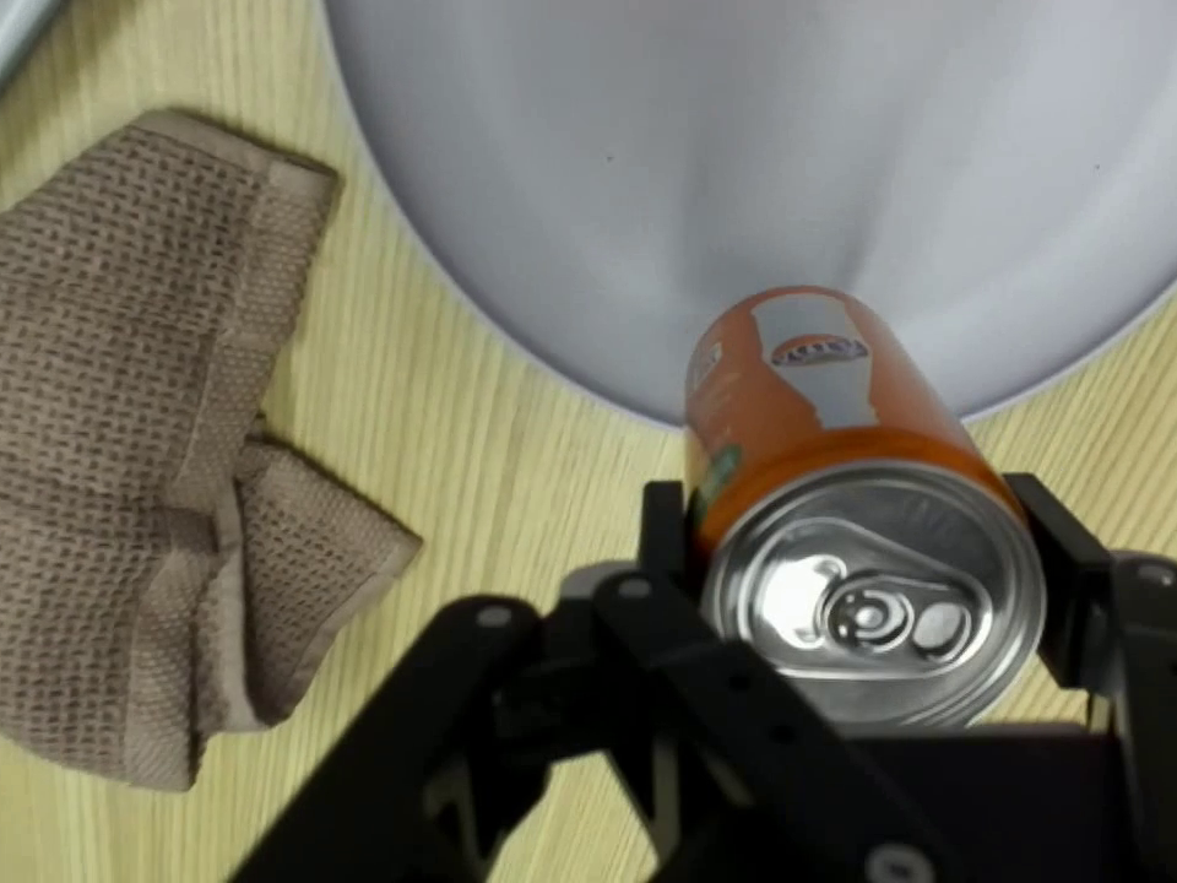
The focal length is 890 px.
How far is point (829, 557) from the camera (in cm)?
13.8
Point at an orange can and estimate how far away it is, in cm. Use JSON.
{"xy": [852, 491], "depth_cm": 13.5}
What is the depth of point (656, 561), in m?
0.138
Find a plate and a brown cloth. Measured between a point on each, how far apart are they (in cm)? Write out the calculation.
Plate: pixel (987, 184), depth ≈ 26.4 cm
Brown cloth: pixel (130, 491), depth ≈ 26.2 cm
Difference in the image plane ≈ 26.7 cm
Depth difference = 26.4 − 26.2 = 0.2 cm
Straight-line distance = √(difference in the image plane² + depth difference²) = √(26.7² + 0.2²) = 26.7 cm
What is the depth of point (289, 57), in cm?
25.0
